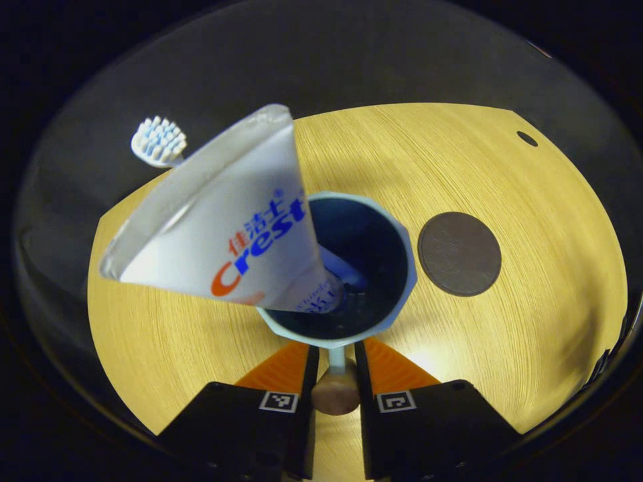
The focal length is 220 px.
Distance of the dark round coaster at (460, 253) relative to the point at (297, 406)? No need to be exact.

About 0.23 m.

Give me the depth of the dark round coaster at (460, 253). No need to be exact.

About 0.20 m.

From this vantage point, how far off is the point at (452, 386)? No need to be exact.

About 0.06 m.

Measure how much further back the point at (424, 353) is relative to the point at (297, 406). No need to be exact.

About 0.11 m.

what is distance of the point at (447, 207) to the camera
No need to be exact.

About 0.23 m.

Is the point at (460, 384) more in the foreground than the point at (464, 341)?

Yes.

